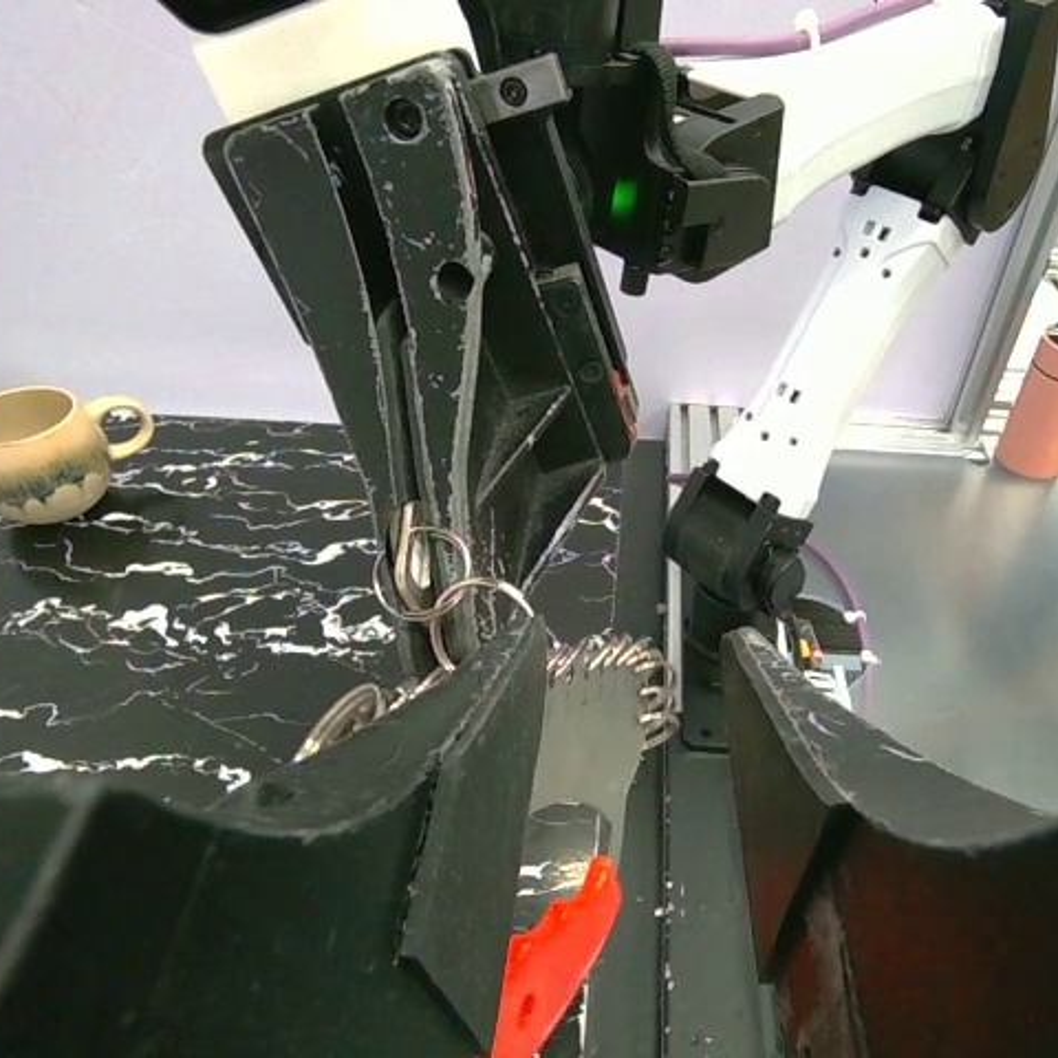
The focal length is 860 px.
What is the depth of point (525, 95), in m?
0.187
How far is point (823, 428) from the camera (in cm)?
51.2
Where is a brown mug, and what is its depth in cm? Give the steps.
Pixel: (36, 457)
Edge pixels: (54, 389), (54, 521)
Size in pixels = 521 - 389 = 132 px
Actual size: about 10.8 cm
Depth = focal length * actual size / size in pixels = 860 * 10.8 / 132 = 70.4 cm
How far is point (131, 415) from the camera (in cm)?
82.6
